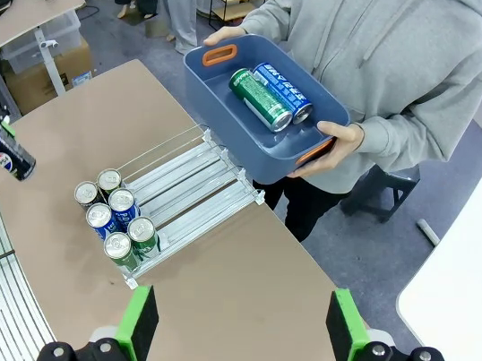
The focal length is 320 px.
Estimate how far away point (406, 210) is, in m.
1.897
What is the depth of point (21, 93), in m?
1.654
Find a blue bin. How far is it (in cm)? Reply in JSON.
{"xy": [268, 155], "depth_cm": 49.2}
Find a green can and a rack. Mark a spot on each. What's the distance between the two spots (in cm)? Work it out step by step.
Green can: at (256, 95), depth ≈ 56.6 cm
Rack: at (186, 184), depth ≈ 78.7 cm
Offset in the image plane ≈ 21.8 cm
Depth offset = 78.7 − 56.6 = 22.1 cm
Straight-line distance = √(offset in the image plane² + depth offset²) = √(21.8² + 22.1²) = 31.0 cm
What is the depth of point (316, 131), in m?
0.607
